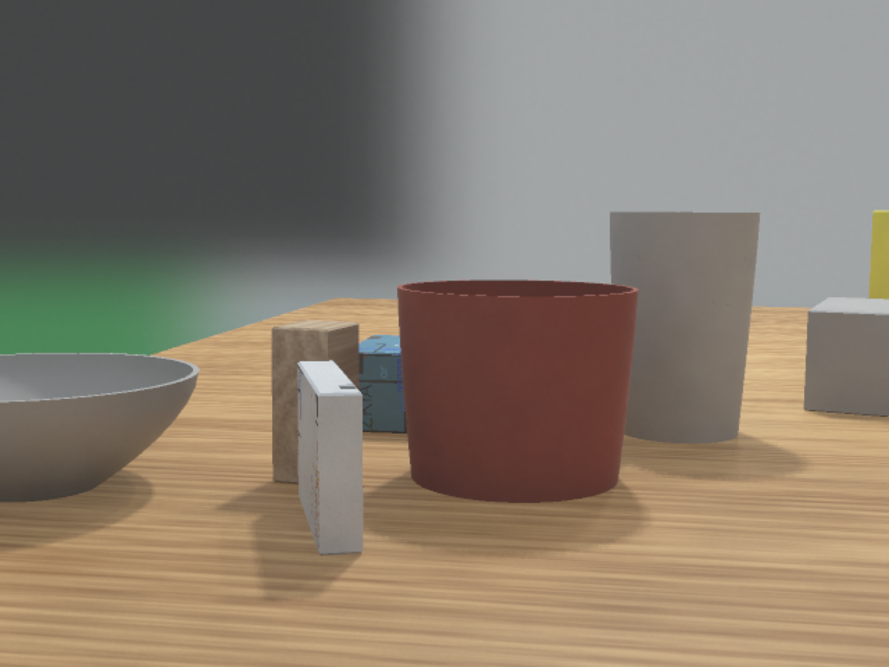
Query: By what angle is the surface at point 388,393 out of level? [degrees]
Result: 90
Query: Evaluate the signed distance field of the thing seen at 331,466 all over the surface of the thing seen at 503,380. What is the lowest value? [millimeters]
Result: 29
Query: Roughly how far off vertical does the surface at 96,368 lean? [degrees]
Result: 22
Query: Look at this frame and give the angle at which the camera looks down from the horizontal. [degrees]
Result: 6
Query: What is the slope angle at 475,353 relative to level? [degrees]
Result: 86
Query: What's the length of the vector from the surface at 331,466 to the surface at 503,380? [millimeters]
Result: 82
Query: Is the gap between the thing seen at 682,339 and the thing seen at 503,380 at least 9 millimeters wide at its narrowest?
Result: yes
